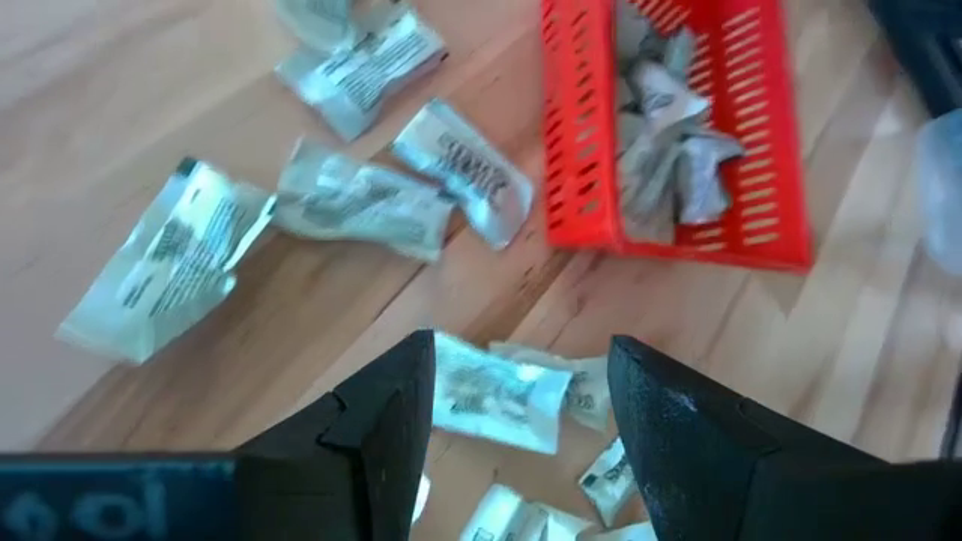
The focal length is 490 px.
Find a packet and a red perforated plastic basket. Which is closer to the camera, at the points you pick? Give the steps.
Packet: at (166, 280), depth ≈ 14.0 cm
Red perforated plastic basket: at (756, 238), depth ≈ 22.1 cm
Depths: 14.0 < 22.1
Closer: packet
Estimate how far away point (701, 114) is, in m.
0.237
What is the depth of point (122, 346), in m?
0.131
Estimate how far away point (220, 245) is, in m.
0.149
